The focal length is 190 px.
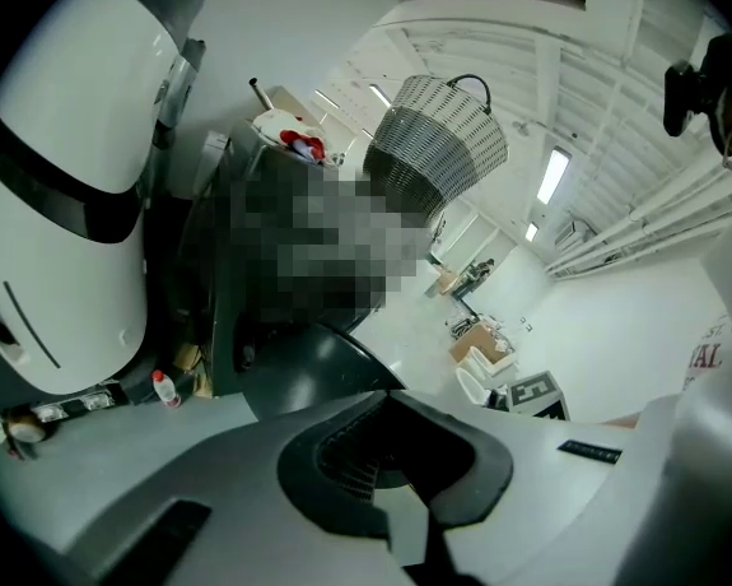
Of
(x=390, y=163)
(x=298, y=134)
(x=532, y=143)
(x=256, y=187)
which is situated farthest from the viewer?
(x=532, y=143)

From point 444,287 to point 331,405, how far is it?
4748mm

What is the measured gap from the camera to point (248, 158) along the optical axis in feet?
0.747

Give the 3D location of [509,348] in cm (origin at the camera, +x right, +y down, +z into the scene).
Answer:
(194.2, 75.6, 214.4)

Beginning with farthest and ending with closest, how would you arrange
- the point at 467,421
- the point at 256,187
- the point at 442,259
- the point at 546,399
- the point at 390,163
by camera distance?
the point at 442,259
the point at 390,163
the point at 256,187
the point at 546,399
the point at 467,421

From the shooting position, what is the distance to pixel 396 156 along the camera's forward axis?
1.640 ft

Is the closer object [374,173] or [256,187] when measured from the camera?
[256,187]

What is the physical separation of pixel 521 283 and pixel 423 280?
8.878 feet

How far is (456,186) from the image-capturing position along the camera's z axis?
0.558m

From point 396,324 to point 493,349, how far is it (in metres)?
1.356

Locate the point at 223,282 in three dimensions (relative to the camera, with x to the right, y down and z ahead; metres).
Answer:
(-0.263, -0.021, 0.315)

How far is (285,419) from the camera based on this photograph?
0.238ft

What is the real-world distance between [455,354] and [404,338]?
0.850 metres

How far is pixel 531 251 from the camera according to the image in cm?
387.8

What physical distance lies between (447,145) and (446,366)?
244.6cm

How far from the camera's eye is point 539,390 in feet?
0.480

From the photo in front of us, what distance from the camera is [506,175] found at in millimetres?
2496

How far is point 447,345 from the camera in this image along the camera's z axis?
274.3cm

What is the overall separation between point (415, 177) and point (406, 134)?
0.437ft

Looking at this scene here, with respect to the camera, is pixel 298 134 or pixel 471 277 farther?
pixel 471 277

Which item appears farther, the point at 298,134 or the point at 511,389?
the point at 298,134

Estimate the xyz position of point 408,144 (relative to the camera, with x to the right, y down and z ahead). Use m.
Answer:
(0.115, -0.435, 0.473)

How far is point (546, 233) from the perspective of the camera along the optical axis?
9.234ft
